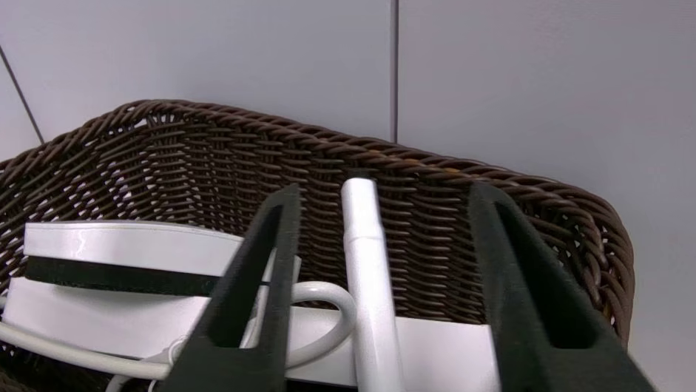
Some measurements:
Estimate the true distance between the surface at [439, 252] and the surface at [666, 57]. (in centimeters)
12.7 centimeters.
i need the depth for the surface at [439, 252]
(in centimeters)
24.8 centimeters.
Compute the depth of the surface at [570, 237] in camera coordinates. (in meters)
0.196 meters.
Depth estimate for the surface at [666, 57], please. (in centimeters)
17.2 centimeters.
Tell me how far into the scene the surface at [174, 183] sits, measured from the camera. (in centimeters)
32.7 centimeters.
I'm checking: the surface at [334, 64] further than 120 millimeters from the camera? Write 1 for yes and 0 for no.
1
